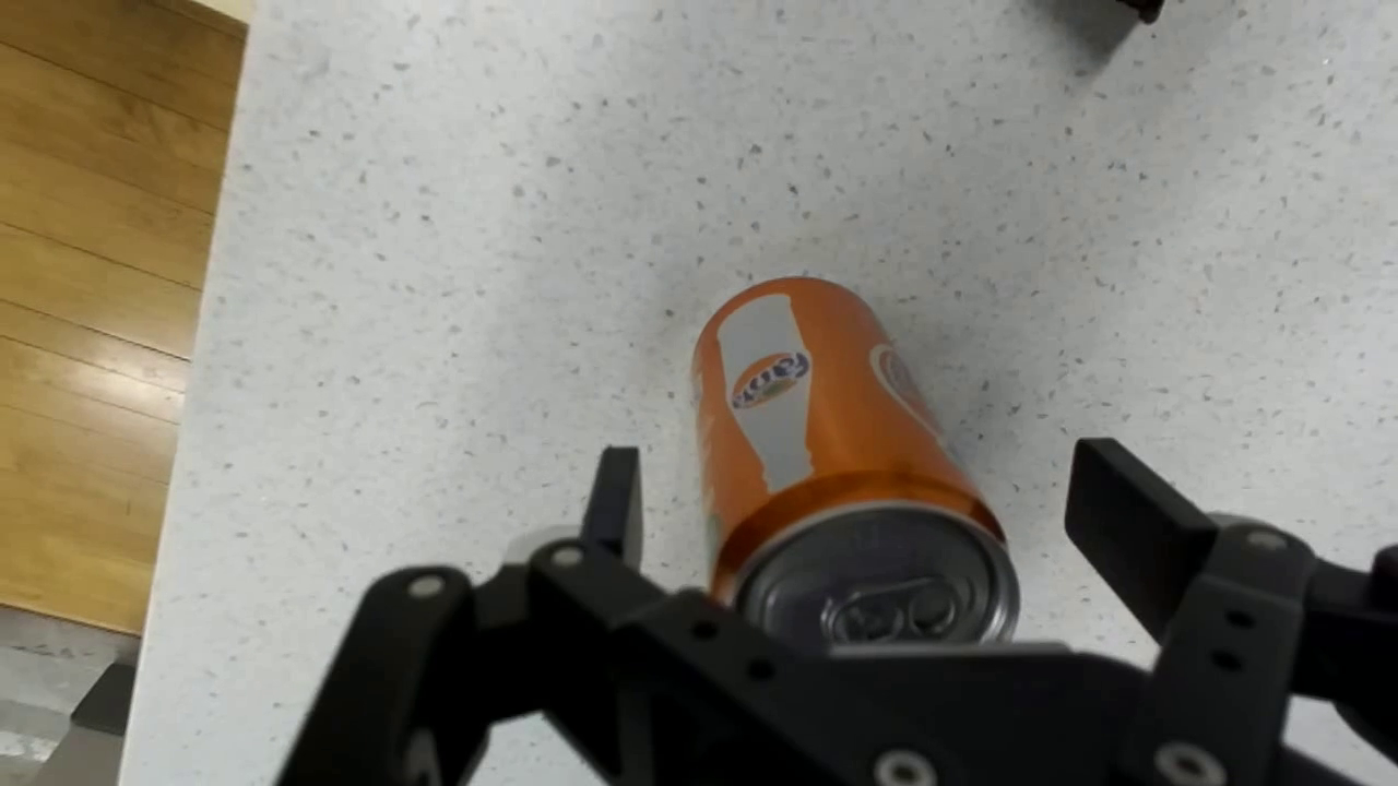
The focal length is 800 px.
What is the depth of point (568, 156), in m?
0.195
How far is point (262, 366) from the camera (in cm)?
21.7
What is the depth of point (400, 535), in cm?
24.7
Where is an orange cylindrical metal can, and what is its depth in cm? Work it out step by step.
Pixel: (822, 451)
Edges: (702, 474), (947, 453)
Size in the image = sqrt((947 - 702)^2 + (474 - 453)^2) = 246 px
True size: about 4.8 cm
Distance = focal length * true size / size in the image = 800 * 4.8 / 246 = 15.6 cm
